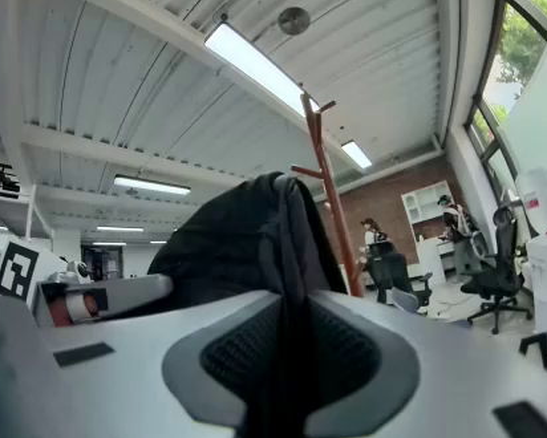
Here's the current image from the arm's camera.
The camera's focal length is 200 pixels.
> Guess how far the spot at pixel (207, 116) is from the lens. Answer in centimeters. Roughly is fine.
219 cm
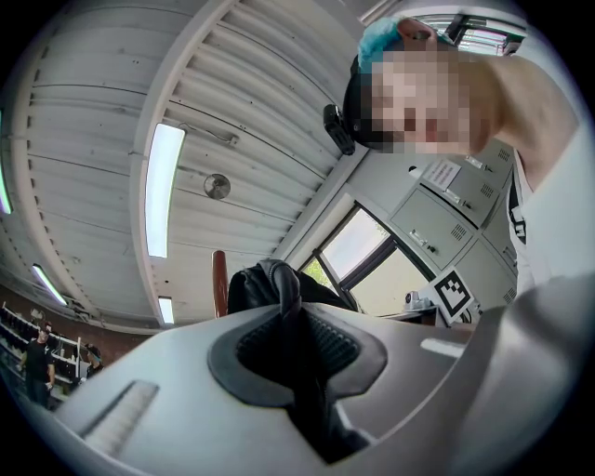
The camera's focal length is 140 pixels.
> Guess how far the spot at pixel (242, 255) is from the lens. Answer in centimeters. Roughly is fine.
210 cm
